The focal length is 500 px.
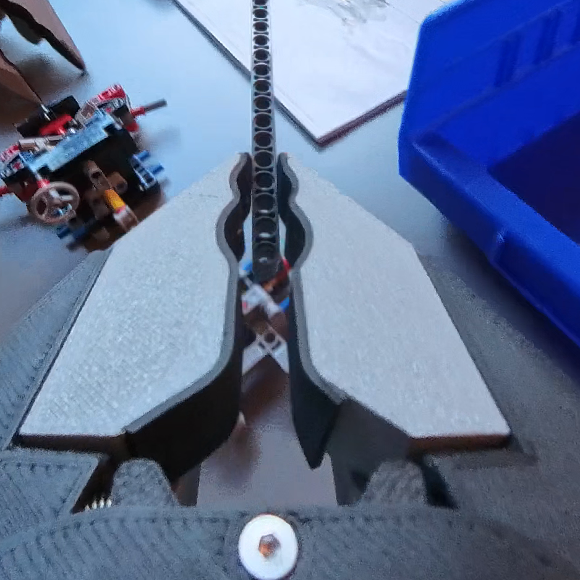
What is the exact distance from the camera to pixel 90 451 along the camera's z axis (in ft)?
0.217

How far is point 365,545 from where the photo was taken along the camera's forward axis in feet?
0.183

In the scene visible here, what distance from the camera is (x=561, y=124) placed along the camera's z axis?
0.270m

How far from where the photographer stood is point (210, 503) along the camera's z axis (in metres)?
0.212

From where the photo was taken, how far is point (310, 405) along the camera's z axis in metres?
0.079

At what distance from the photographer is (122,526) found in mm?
55

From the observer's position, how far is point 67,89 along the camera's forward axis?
351mm

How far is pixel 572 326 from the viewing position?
18.9 cm

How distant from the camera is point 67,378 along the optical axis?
0.073 metres
